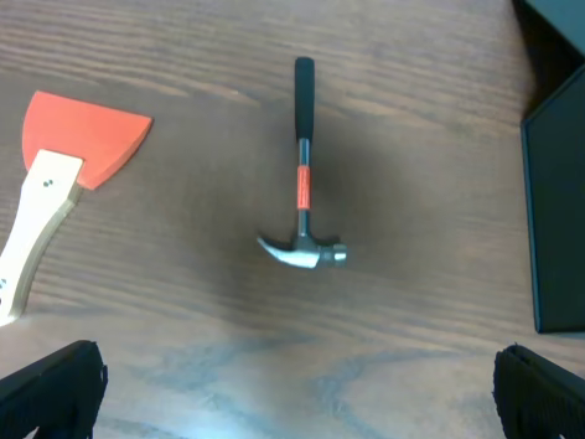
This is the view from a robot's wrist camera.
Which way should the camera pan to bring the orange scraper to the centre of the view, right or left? Left
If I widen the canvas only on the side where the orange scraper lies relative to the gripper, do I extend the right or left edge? Left
